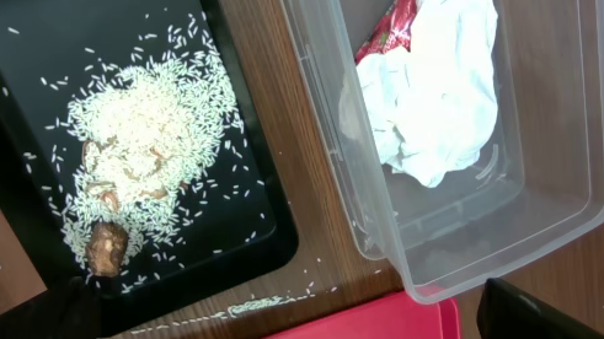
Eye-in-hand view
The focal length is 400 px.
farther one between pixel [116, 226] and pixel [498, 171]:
pixel [498, 171]
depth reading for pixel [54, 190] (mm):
302
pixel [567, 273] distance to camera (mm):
480
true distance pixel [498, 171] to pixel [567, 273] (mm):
184
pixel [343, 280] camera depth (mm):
398
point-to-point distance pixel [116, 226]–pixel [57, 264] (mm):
53
